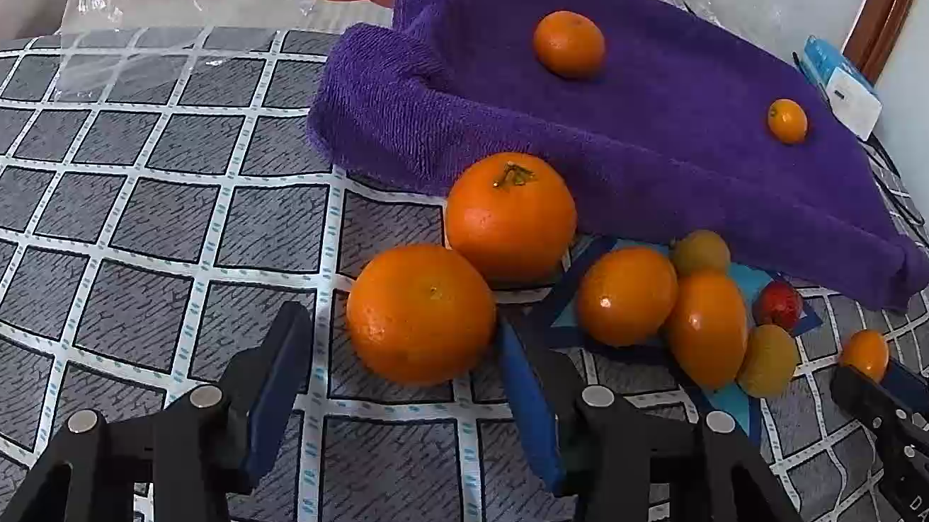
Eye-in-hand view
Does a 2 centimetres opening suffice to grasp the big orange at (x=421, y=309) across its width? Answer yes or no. No
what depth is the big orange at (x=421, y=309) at Around 10.1 centimetres
